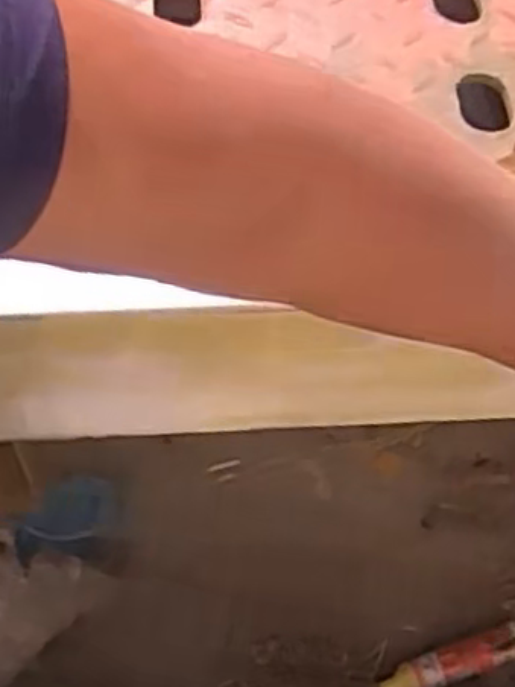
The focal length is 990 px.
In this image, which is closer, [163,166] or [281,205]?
[163,166]

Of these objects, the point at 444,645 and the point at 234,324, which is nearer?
the point at 234,324

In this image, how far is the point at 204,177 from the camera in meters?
0.31

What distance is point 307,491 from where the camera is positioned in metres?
1.72

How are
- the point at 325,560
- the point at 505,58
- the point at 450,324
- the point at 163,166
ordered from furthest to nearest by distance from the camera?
the point at 325,560 → the point at 505,58 → the point at 450,324 → the point at 163,166

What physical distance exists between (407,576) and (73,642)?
21.01 inches

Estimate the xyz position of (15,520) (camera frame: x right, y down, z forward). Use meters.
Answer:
(-0.383, 0.281, 1.571)

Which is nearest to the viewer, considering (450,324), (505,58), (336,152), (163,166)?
(163,166)

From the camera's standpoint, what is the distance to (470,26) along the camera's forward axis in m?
0.69

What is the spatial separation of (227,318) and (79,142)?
22.3cm

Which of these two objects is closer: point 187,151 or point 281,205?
point 187,151

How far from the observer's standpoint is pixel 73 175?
0.945 ft

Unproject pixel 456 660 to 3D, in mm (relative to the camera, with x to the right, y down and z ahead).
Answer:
(291, 464, 1431)

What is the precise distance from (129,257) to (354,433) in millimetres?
1435

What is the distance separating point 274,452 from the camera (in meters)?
1.78

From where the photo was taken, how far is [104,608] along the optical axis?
154.2 cm

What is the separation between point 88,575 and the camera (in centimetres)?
152.6

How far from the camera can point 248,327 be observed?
0.50 m

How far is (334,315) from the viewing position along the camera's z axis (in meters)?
0.40

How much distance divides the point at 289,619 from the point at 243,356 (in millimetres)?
1110

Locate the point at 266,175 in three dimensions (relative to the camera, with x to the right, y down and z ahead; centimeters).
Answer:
(0.3, -5.5, 32.8)

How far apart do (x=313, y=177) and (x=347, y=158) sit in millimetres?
14

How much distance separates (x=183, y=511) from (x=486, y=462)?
0.53 m
